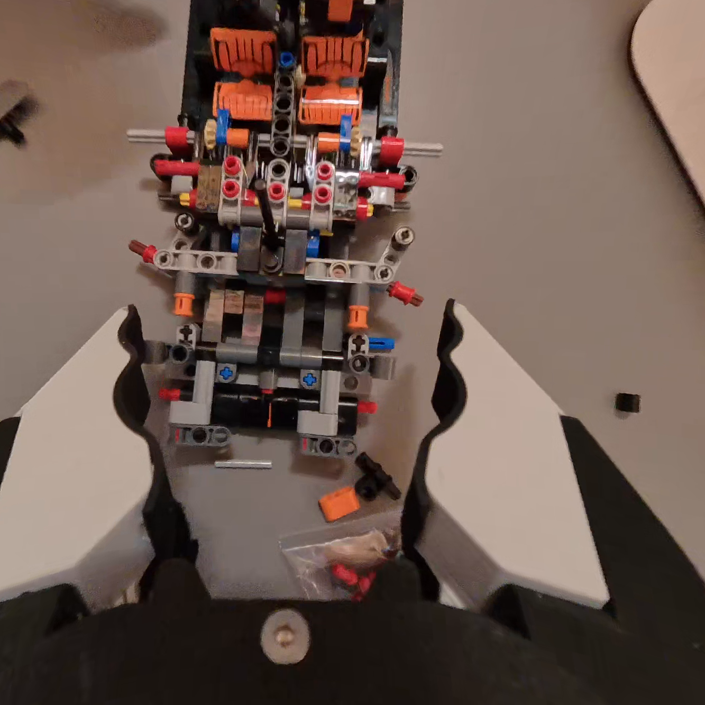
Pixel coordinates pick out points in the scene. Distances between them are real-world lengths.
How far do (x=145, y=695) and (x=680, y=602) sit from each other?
0.069 m

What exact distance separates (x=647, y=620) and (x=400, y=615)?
0.033 meters

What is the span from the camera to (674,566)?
0.228 ft

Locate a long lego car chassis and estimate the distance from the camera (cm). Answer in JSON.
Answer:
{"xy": [291, 142], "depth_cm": 15.1}

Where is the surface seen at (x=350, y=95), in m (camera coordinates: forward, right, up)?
(0.161, -0.003, 0.098)

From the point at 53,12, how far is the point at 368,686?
0.250 metres

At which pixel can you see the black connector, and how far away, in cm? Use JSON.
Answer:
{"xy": [376, 474], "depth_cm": 18.3}

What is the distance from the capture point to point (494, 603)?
6.7cm

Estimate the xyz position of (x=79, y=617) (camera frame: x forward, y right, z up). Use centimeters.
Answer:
(5.6, -3.9, -3.8)

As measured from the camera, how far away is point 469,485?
7.7cm

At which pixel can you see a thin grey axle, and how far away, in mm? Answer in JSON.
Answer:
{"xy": [244, 465], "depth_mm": 175}

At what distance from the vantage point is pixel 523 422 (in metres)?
0.091

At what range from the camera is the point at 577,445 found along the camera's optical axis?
8.7 cm

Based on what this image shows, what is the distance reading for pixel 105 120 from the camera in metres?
0.165

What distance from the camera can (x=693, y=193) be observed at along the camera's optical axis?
0.724 feet

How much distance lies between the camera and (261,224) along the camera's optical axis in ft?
0.476
